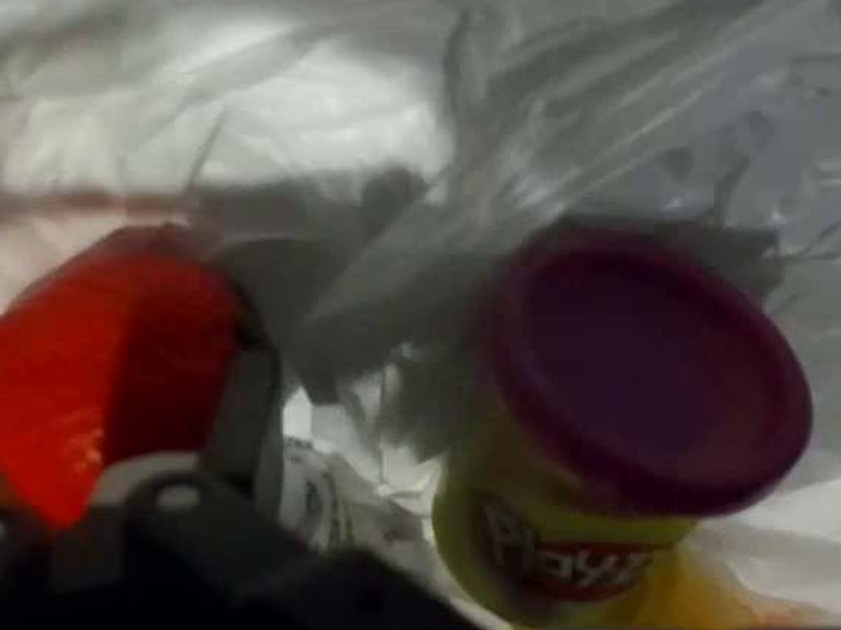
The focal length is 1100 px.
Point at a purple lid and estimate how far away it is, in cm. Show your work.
Position in the image: (648, 377)
Endpoints: (507, 276), (784, 475)
Apparent size = sqrt((784 - 507)**2 + (475 - 276)**2) = 341 px
Actual size ~ 5.1 cm
Distance from the camera = focal length * actual size / apparent size = 1100 * 5.1 / 341 = 16.5 cm
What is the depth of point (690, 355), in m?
0.176
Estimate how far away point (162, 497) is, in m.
0.113
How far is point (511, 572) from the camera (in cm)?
18.2
